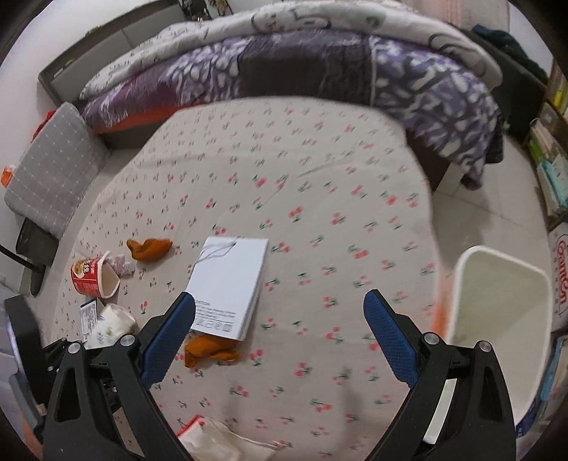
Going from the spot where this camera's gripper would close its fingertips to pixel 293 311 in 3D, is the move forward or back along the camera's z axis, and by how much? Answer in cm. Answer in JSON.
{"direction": "forward", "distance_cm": 6.6}

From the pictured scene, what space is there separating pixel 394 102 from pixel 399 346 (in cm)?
39.7

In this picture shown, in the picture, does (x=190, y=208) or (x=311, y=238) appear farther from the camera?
(x=190, y=208)

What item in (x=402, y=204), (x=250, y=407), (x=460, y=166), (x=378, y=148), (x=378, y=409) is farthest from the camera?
(x=460, y=166)

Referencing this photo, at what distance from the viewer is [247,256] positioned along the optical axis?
8.72 inches

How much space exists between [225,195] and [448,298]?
28.6cm

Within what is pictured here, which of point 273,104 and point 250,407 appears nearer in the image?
point 250,407

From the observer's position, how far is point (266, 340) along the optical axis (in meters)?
0.188

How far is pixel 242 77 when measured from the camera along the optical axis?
37.4cm

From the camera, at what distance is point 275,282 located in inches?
8.30

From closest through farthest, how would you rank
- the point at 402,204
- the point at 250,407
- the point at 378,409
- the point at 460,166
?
the point at 378,409 → the point at 250,407 → the point at 402,204 → the point at 460,166

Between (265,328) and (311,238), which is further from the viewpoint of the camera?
(311,238)

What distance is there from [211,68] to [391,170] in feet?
1.479

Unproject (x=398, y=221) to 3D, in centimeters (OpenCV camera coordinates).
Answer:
(12.6, -1.4, 20.8)

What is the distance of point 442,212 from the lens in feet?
1.551

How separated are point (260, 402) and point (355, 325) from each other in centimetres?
11.6

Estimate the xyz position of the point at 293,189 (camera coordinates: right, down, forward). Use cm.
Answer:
(1.5, -5.2, 25.1)

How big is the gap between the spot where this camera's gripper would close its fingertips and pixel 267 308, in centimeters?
8.1

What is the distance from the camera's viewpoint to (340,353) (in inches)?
6.66

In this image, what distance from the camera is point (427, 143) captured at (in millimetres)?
304

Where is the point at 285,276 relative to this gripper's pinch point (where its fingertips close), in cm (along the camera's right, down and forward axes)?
(0.5, 0.4, 8.2)

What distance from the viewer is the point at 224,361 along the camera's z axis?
186 mm

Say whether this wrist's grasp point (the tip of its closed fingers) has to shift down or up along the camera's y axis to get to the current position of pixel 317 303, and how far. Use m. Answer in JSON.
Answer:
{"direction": "down", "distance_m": 0.027}

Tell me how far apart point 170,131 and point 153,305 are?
1.184 feet

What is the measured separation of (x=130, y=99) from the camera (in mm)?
533

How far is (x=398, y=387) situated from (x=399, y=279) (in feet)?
0.344

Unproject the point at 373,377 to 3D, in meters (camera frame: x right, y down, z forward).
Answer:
(0.084, 0.126, 0.151)
